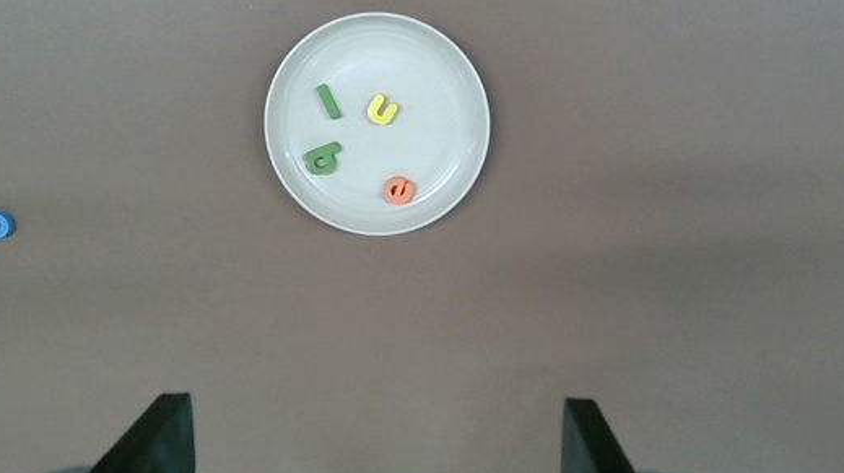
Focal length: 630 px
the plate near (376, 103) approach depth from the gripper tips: 41.7 cm
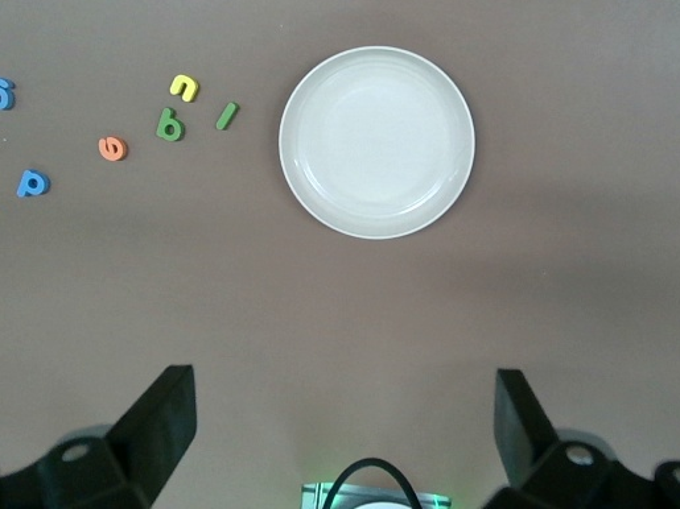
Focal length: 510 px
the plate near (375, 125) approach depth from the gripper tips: 38.4 cm
